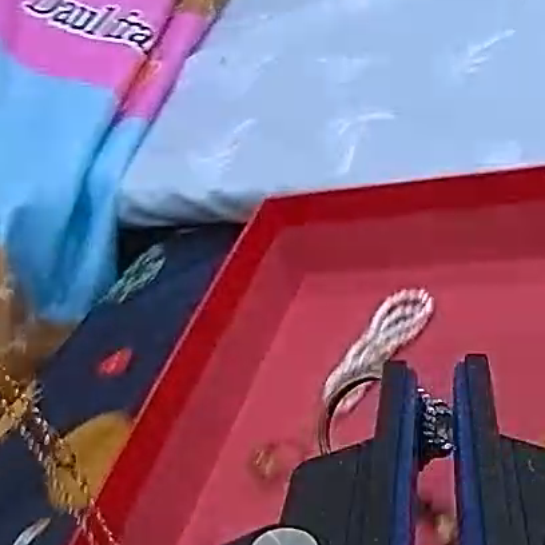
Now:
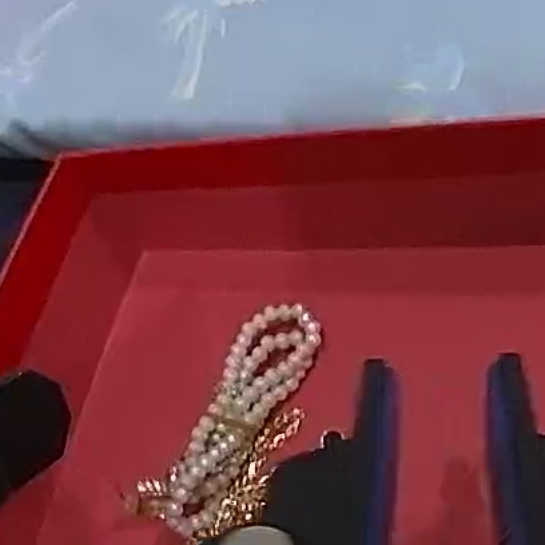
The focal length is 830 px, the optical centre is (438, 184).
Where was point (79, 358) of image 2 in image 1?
[263, 329]
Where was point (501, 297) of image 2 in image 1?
[541, 281]
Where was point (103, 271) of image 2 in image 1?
[281, 278]
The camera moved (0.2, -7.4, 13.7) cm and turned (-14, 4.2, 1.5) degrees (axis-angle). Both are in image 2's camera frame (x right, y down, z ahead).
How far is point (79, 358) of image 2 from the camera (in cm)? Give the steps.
Match in image 1: (263, 329)
Lens distortion: too large to triangulate
Depth ≈ 22.9 cm
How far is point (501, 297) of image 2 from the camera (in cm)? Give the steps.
Match in image 1: (541, 281)
Lens distortion: small
Corrected for the turn = (541, 281) rotated by (14, -4.2, -1.5) degrees = (479, 75)
Shift in y = 75 - 297 = -222 px
Pixels from centre = 75 - 184 = -109 px
Depth = (focal length · move down - pixels from centre · move ahead) / shift = (830 · (-7.4) - (-109) · 13.7) / (-222) = (-6142 - (-1493.3)) / (-222) = -4648.7 / (-222) = 20.9 cm
